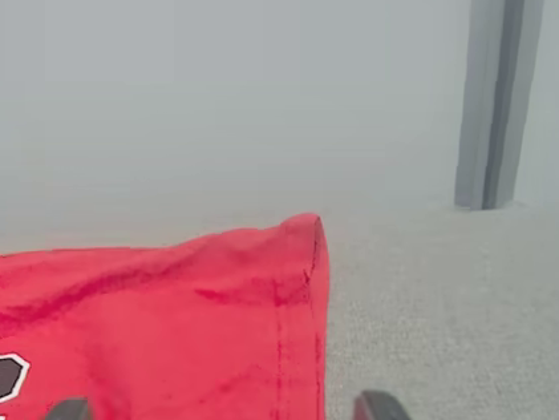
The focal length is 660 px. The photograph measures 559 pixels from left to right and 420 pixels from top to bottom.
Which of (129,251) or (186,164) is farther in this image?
(186,164)

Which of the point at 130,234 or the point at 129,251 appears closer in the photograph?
the point at 129,251

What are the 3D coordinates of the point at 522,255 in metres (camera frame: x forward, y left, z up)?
(0.392, -0.138, -0.028)

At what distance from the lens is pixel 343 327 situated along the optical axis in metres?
0.323

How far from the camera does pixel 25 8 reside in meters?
0.713

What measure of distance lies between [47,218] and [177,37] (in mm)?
268

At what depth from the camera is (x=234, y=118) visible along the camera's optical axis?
751 millimetres

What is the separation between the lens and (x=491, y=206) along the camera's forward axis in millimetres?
785

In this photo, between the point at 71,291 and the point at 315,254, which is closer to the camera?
the point at 71,291

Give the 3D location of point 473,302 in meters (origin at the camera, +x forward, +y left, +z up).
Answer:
(0.343, -0.098, -0.048)

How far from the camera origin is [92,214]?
79.7cm

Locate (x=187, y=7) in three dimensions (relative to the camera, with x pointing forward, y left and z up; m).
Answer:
(0.711, 0.093, 0.197)

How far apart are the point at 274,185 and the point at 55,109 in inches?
10.16

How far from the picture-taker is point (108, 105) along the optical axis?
0.749 metres

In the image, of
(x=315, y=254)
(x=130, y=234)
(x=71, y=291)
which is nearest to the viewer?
(x=71, y=291)

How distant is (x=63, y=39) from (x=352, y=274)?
0.488 metres

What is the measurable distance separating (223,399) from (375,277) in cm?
13.3

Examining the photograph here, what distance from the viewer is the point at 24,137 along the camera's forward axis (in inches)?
30.13

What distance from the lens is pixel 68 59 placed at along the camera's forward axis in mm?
731

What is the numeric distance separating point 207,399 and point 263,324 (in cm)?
6.3

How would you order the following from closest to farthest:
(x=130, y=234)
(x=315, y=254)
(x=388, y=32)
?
1. (x=315, y=254)
2. (x=130, y=234)
3. (x=388, y=32)

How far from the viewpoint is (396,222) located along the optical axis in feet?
1.458

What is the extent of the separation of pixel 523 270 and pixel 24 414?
0.894 feet
